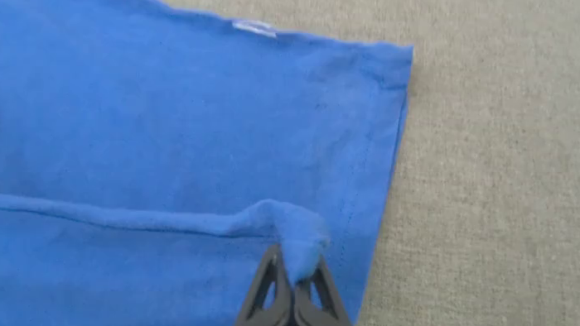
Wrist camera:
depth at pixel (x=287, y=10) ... 10.0 inches
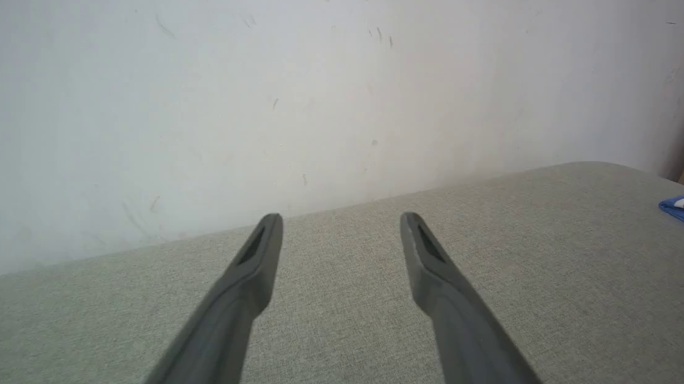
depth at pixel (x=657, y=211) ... 13.0 inches
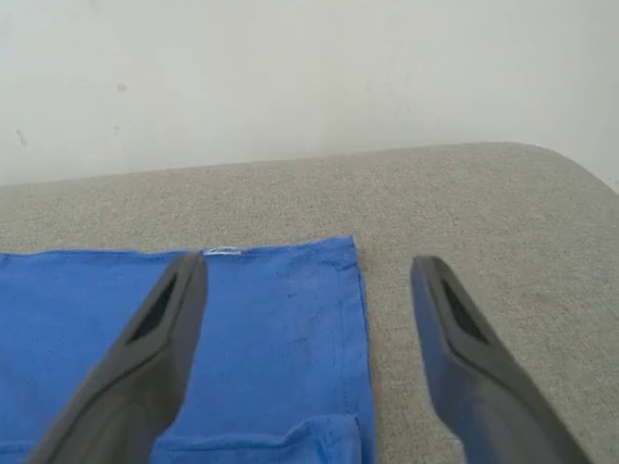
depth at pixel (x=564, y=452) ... 2.6 inches
